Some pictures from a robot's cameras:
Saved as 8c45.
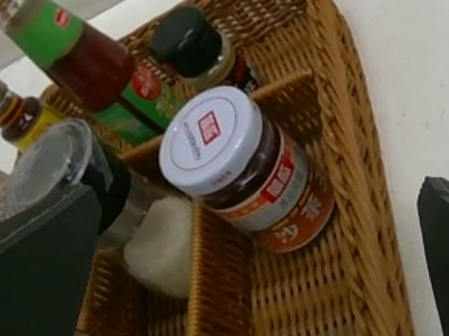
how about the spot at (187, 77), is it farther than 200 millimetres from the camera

yes

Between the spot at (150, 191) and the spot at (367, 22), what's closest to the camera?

the spot at (150, 191)

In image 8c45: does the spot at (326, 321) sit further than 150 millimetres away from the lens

yes

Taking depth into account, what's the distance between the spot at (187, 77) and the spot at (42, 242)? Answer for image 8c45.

roughly 270 millimetres

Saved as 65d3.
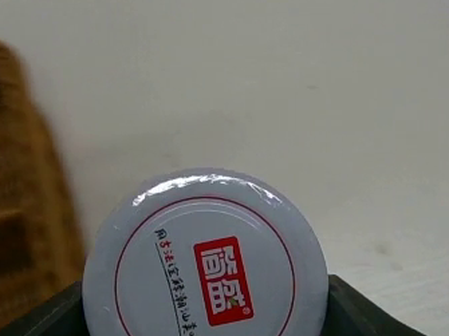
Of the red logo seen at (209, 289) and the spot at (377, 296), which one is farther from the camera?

the spot at (377, 296)

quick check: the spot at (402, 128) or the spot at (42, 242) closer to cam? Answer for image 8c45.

the spot at (42, 242)

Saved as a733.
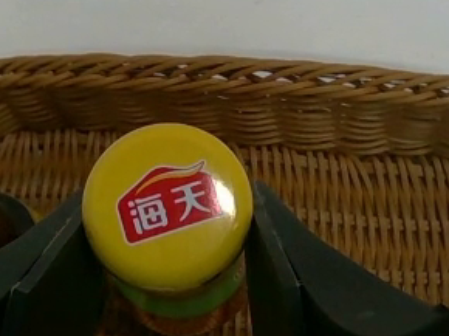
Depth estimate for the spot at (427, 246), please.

roughly 300 millimetres

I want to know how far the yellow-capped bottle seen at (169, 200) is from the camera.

roughly 116 millimetres

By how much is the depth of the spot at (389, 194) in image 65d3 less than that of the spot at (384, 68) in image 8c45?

78 millimetres

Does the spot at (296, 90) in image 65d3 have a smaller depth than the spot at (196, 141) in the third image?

no

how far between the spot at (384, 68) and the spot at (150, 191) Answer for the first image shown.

roughly 177 millimetres

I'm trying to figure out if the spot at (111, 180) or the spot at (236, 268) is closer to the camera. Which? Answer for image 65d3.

the spot at (236, 268)

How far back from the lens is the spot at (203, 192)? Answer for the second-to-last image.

roughly 131 millimetres

